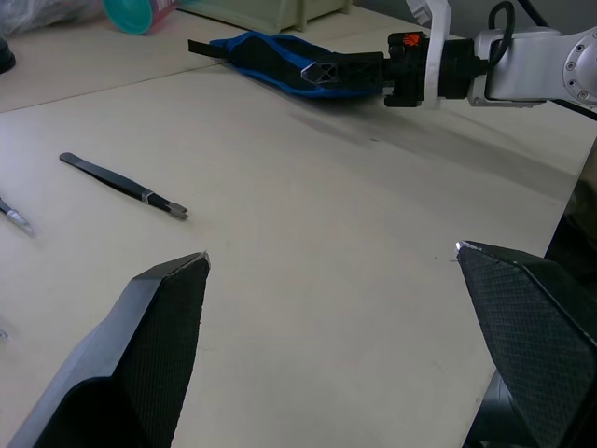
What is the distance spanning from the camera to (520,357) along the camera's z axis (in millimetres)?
73

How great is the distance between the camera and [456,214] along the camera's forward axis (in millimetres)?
271

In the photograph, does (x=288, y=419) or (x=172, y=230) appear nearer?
(x=288, y=419)

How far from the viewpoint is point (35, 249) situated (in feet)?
0.632

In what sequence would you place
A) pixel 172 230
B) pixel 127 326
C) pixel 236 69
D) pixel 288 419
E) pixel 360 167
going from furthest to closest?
pixel 236 69
pixel 360 167
pixel 172 230
pixel 288 419
pixel 127 326

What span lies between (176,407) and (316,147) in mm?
262

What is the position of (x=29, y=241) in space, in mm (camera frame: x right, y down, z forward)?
(-145, 10, 196)

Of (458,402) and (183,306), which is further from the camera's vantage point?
(458,402)

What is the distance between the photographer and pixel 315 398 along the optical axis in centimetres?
15.5

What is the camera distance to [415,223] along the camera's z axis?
0.255m

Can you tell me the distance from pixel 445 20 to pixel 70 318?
0.330 m

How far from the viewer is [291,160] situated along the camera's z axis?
0.960 ft

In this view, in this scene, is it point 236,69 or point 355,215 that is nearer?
point 355,215

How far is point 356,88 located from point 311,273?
205mm

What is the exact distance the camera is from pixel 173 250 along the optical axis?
0.675 feet

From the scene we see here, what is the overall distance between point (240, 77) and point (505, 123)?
0.303m

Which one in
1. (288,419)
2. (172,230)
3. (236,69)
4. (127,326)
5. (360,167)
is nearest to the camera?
(127,326)

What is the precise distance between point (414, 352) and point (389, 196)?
0.418ft

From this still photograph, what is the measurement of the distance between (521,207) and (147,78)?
14.36 inches

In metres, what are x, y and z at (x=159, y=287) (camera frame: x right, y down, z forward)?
(-0.027, 0.013, 0.072)

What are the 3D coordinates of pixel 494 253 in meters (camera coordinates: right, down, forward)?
(0.045, 0.007, 0.084)

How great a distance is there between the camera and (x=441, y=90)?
1.040 feet

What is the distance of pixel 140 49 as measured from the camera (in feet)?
1.389
